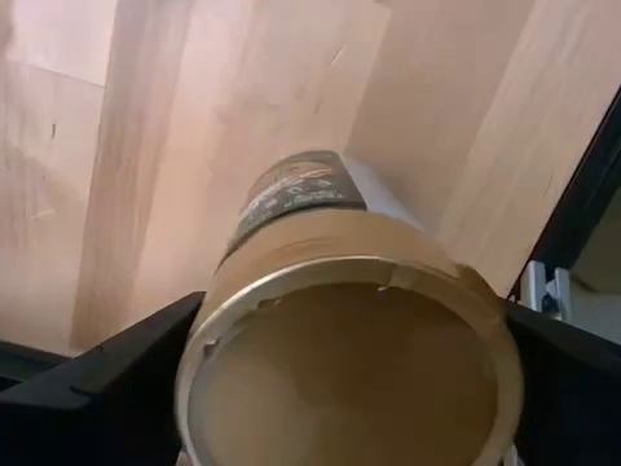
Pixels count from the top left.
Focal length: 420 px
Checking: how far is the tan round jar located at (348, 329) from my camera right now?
68 mm
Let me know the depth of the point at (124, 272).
174 mm
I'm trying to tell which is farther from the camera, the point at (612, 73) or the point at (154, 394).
the point at (612, 73)
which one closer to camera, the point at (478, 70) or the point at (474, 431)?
the point at (474, 431)
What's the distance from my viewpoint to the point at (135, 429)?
69 mm
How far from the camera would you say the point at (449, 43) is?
150 mm
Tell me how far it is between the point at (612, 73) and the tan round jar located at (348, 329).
155 mm
